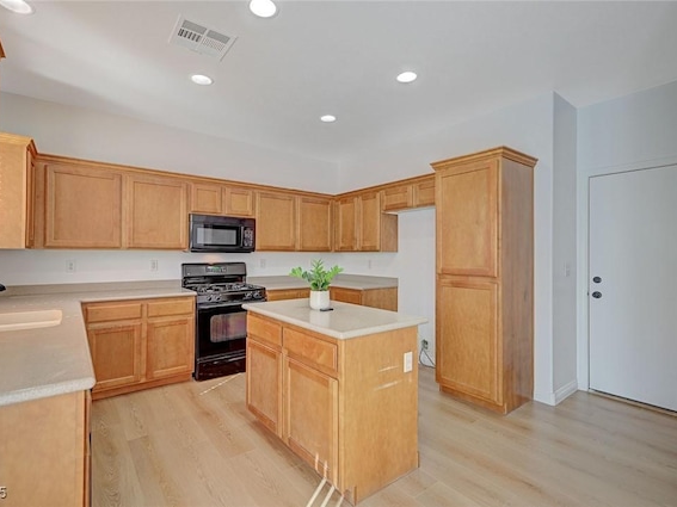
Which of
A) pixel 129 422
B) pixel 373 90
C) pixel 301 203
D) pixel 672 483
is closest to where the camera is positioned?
pixel 672 483

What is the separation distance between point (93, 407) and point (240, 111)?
305cm

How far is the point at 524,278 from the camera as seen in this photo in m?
3.27

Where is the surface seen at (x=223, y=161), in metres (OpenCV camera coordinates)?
(-1.47, -1.18, 4.55)

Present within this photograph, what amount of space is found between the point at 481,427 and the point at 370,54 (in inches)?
114

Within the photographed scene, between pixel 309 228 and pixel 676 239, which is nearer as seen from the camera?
pixel 676 239

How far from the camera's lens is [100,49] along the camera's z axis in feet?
8.15

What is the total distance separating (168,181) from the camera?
3768 mm

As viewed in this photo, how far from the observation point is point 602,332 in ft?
11.6

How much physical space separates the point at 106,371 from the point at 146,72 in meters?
2.60

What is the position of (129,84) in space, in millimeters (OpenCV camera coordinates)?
(-1802, -1459, 3017)

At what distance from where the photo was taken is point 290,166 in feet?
17.1

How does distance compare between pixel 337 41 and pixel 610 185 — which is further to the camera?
pixel 610 185

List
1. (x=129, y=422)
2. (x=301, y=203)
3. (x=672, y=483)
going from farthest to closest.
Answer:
(x=301, y=203) > (x=129, y=422) > (x=672, y=483)

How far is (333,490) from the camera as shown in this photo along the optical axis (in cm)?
200

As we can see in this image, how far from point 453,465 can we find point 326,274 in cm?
144

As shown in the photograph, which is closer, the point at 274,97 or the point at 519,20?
the point at 519,20

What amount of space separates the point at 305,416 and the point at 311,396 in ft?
0.53

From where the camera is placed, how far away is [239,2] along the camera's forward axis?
6.73 feet

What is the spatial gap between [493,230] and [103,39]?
320 cm

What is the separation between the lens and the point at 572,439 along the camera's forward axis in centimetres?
265

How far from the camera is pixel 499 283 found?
302cm

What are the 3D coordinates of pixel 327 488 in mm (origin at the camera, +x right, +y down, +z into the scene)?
(-64, 1321, 2025)
